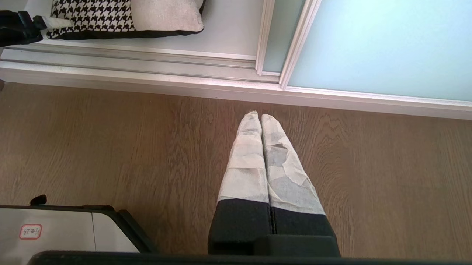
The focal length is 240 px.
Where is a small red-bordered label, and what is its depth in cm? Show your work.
Pixel: (30, 232)
Edges: (20, 231), (41, 231)
Span in pixels = 41 - 20 = 21 px
Real span ≈ 3.3 cm
Depth = focal length × real span / span in pixels = 240 × 3.3 / 21 = 37.7 cm
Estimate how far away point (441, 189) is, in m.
0.66
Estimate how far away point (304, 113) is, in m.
0.71
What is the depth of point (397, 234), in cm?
62.7
